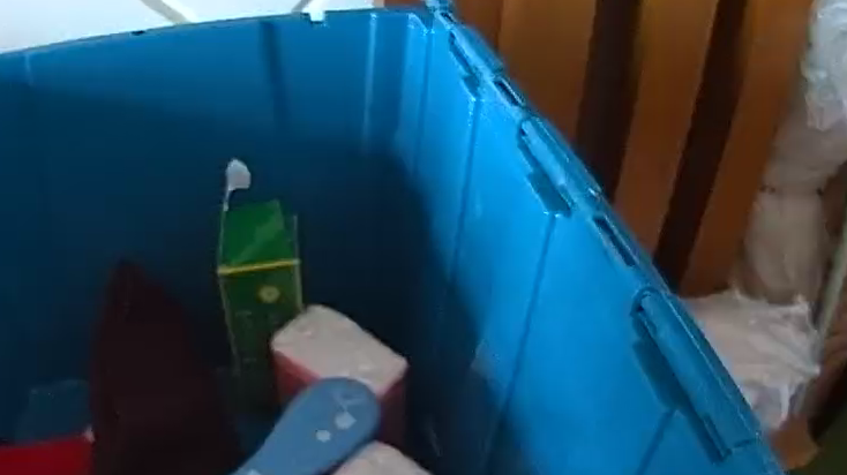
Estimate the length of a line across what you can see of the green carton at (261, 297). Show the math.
Actual size ≈ 5.3 cm
Edges: (220, 302), (303, 293)
Size in pixels = √((303 - 220)² + (302 - 293)²) = 83 px
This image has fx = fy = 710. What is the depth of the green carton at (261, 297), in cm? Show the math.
Depth = focal length · actual size / size in pixels = 710 · 5.3 / 83 = 45.3 cm
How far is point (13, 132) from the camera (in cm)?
43.2
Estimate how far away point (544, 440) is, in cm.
28.2
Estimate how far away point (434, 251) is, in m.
0.415
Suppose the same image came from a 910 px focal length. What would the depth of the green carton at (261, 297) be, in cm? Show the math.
Depth = focal length · actual size / size in pixels = 910 · 5.3 / 83 = 58.1 cm
